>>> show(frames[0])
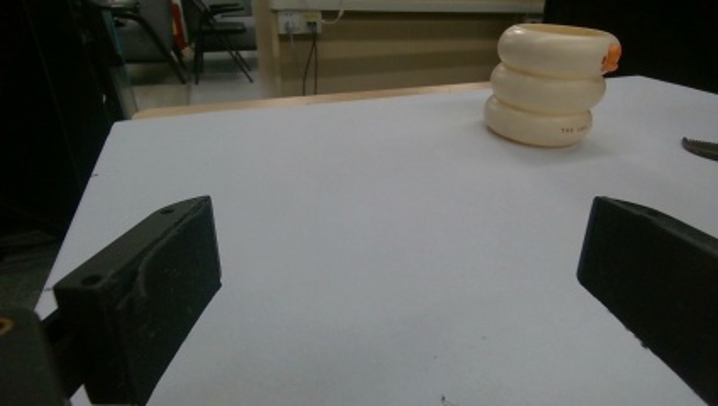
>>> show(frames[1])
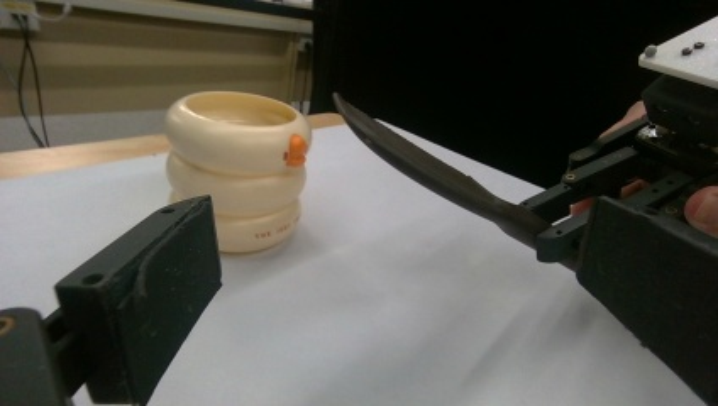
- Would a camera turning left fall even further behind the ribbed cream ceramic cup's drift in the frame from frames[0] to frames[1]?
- No.
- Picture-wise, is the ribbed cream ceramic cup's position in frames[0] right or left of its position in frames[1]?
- Right.
